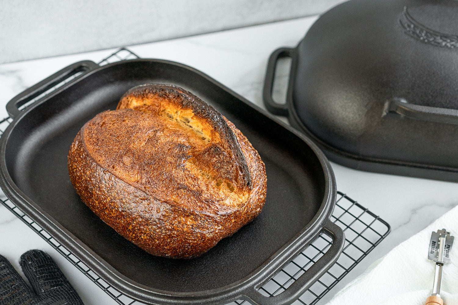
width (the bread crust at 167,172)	156 mm.
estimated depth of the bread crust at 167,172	633 mm.
